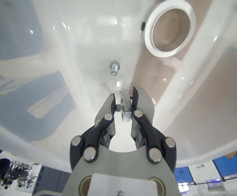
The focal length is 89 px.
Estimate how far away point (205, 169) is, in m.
2.577
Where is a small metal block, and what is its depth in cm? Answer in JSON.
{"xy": [125, 109], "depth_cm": 10.9}
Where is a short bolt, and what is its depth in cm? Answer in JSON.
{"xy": [115, 68], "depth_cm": 11.3}
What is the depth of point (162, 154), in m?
0.064
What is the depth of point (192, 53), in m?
0.112
